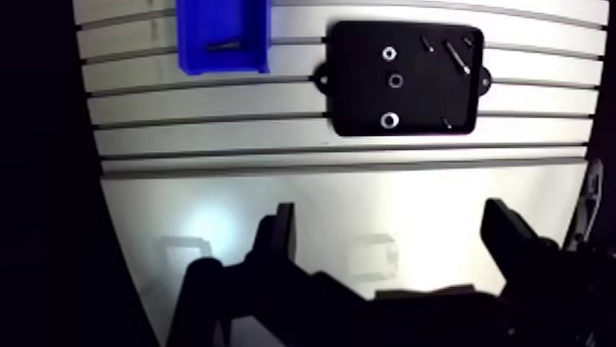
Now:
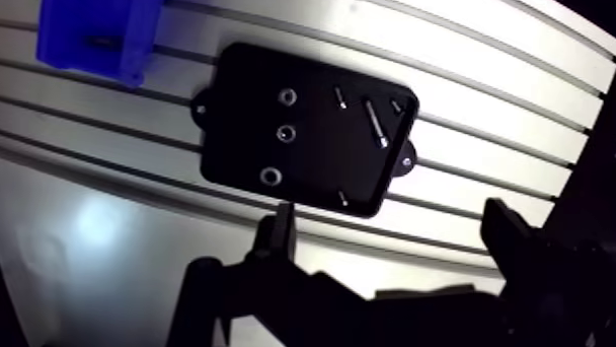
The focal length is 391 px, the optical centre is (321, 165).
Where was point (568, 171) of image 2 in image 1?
[600, 63]
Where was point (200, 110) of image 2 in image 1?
[323, 80]
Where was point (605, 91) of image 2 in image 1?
out of view
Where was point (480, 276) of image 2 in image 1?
[563, 165]
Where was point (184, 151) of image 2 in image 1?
[314, 119]
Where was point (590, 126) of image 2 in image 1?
[605, 23]
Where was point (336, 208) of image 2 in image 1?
[444, 132]
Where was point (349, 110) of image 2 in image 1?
[435, 52]
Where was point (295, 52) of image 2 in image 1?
[385, 19]
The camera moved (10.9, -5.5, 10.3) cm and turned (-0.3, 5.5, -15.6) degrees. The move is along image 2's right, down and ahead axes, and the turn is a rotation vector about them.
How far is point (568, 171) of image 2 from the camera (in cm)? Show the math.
Same point in image 1: (600, 63)
Lens distortion: too large to triangulate
Estimated depth: about 42.8 cm
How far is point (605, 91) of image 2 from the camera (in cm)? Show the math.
Same point in image 1: out of view, so can't triangulate
Estimated depth: about 38.1 cm
